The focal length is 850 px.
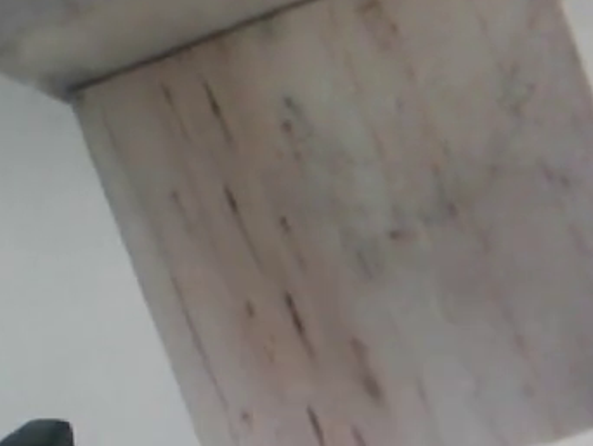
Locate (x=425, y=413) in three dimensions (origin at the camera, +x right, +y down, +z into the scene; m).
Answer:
(0.015, 0.023, 0.101)

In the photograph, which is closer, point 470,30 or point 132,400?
point 470,30

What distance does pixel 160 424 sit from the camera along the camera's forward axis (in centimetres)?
17.0

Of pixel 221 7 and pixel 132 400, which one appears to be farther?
pixel 132 400

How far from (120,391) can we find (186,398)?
70 millimetres

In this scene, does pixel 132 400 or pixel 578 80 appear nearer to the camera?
pixel 578 80

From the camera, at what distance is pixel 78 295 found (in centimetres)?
17.2

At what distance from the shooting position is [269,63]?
0.335 feet

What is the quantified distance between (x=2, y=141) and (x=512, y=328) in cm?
11.5

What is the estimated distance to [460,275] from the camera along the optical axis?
0.10 m

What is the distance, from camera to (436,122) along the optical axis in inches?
3.92

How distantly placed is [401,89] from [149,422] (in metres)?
0.10

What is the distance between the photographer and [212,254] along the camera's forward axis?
0.10 metres

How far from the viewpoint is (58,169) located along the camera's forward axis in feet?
0.56

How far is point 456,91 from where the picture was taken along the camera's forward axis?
0.10 metres

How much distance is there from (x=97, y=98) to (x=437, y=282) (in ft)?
0.15

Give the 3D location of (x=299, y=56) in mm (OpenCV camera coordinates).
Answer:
(0, -20, 102)

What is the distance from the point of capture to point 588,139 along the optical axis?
9.7 centimetres

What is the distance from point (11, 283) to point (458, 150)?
10.7 cm

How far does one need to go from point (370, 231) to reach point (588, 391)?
3.2 cm

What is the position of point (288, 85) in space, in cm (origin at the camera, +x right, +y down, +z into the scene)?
(-0.1, -1.6, 10.2)
